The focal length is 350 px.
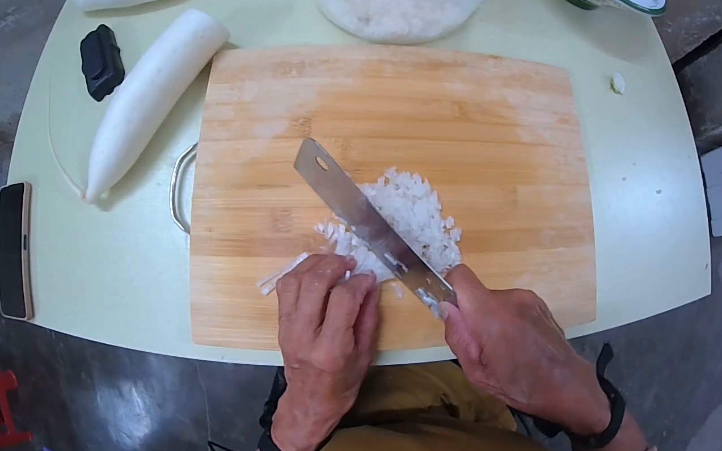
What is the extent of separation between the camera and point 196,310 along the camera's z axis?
27.3 centimetres

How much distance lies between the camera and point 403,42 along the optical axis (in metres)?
0.31

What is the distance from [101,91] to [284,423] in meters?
0.39

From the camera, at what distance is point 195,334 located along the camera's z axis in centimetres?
27.0

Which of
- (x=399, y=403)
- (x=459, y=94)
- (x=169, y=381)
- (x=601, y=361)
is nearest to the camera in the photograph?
(x=601, y=361)

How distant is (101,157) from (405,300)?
30.2 cm

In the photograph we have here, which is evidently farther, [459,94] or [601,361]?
[459,94]

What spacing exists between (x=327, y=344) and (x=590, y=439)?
0.20 m

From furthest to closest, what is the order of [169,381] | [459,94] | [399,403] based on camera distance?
[169,381]
[399,403]
[459,94]

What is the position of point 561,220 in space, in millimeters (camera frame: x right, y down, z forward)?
(189, -3, 292)

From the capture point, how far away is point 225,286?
0.902 ft

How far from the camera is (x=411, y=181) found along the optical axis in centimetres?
28.2

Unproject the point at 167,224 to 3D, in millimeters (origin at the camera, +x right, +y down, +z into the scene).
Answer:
(-183, 2, 293)

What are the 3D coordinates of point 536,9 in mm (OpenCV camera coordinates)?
(224, -277, 344)

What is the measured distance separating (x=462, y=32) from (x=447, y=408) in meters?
0.42

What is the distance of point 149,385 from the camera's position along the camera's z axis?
0.92 m

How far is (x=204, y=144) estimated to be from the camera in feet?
0.94

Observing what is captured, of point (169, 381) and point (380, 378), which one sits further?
point (169, 381)

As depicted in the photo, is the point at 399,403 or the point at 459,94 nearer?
the point at 459,94

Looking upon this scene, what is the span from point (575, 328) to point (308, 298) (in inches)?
10.05

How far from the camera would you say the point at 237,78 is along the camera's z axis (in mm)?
294

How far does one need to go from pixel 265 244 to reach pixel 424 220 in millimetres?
130

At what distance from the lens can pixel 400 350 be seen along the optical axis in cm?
27.4
